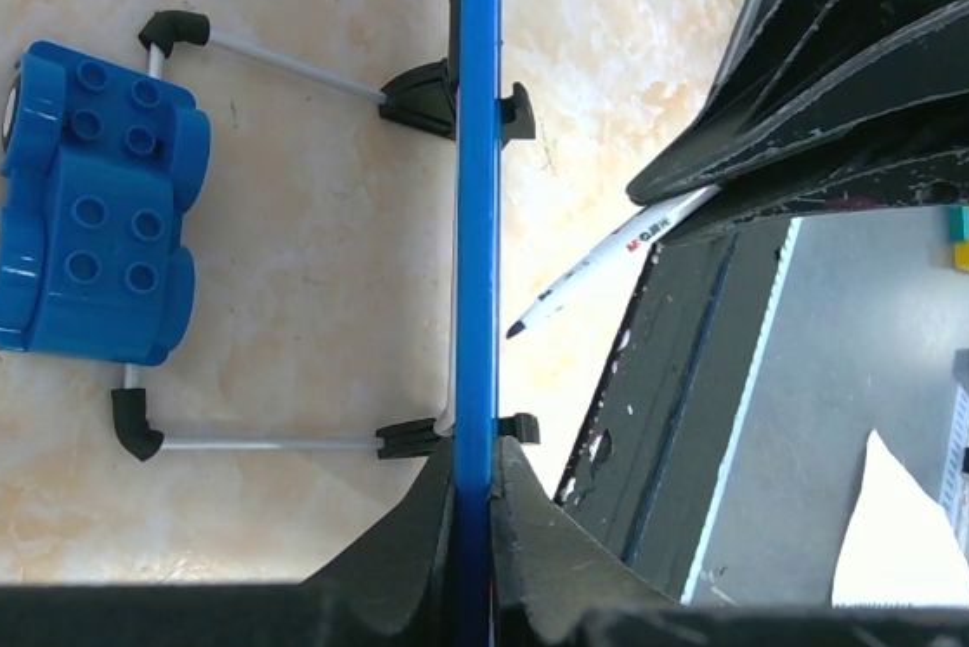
Operator: Work out how long the blue toy brick car is.
1) 4.4 cm 2) 9.2 cm 3) 19.0 cm
Robot: 2
Operator: Depth estimate for the blue toy brick car, please.
1) 22.9 cm 2) 41.7 cm
Robot: 1
Operator: Give me the range from the camera to the marker at (650, 224).
1) 22.3 cm 2) 45.9 cm
Robot: 1
